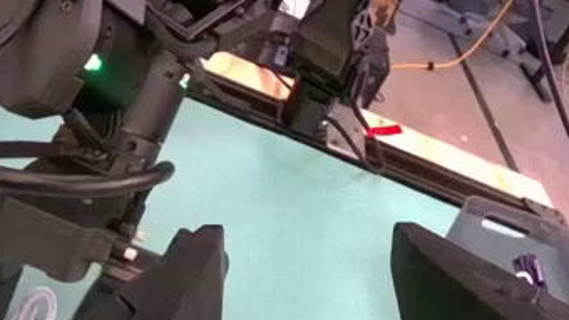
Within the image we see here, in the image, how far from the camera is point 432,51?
4136 mm

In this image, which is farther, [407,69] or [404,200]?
[407,69]

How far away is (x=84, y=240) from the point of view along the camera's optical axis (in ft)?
0.806

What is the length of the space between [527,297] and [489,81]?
14.091ft

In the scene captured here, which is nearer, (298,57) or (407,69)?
(298,57)

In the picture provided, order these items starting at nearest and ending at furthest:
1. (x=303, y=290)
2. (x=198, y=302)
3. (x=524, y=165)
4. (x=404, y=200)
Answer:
(x=198, y=302) < (x=303, y=290) < (x=404, y=200) < (x=524, y=165)

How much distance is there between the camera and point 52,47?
21.9 centimetres

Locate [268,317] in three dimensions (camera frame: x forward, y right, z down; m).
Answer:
(0.431, -0.013, 0.124)

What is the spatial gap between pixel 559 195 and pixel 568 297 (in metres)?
2.640

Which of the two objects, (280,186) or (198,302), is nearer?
(198,302)

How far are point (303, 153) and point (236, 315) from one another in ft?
0.842

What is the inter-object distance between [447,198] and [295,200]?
219mm

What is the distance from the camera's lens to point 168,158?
0.537 m

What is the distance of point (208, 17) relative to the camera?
0.291m

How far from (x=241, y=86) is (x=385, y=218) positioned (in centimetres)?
23.8

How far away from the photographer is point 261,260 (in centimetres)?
47.7

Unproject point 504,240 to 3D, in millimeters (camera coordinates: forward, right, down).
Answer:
(587, 233, 85)

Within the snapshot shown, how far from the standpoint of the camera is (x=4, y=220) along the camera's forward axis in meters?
0.238

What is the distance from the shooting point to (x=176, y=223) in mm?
472

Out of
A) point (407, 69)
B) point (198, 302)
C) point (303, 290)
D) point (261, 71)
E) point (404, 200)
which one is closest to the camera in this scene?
point (198, 302)

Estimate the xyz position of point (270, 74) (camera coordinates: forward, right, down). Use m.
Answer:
(0.726, -0.019, -0.113)

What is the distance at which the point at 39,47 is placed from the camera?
0.219 metres

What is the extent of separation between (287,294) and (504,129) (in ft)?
10.584
